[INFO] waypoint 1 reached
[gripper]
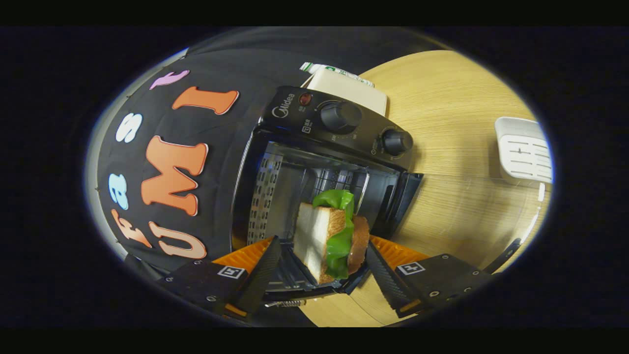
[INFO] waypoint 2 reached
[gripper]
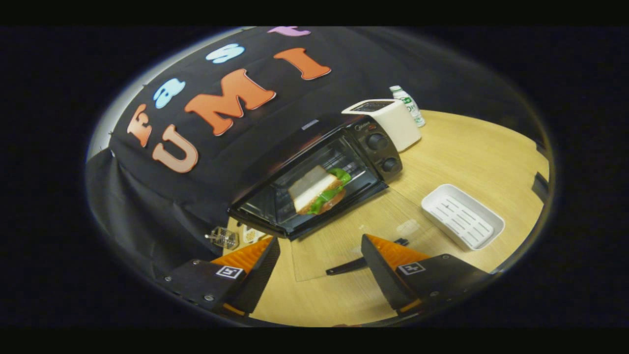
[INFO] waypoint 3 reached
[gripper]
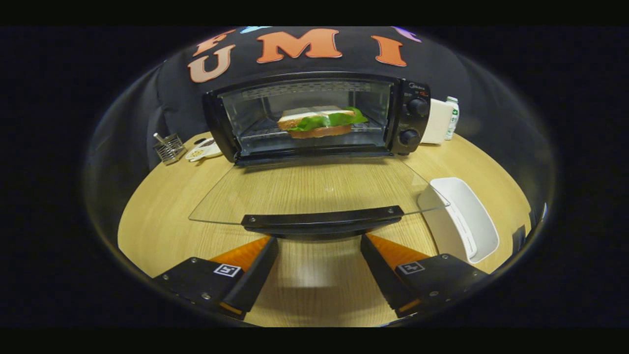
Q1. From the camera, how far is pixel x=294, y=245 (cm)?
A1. 16.1 centimeters

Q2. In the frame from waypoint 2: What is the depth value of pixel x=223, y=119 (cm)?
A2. 54.6 centimeters

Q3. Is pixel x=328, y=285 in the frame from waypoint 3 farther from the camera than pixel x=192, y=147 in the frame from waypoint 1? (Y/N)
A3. N

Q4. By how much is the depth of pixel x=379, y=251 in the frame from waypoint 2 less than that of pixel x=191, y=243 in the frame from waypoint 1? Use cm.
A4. 39.1 centimeters

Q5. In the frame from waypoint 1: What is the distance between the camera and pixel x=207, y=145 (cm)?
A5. 42.3 centimeters

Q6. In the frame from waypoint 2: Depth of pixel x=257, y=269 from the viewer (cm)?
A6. 8.4 centimeters

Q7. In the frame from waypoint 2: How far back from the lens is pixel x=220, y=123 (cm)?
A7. 55.3 centimeters

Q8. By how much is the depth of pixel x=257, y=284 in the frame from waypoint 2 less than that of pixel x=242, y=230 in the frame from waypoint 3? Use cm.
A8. 12.0 centimeters

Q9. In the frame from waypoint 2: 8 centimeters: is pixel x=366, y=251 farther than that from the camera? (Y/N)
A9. Y

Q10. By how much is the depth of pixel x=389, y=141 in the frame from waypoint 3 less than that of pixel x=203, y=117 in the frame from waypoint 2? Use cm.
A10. 28.0 centimeters

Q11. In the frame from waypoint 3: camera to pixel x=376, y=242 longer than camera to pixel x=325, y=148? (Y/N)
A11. N

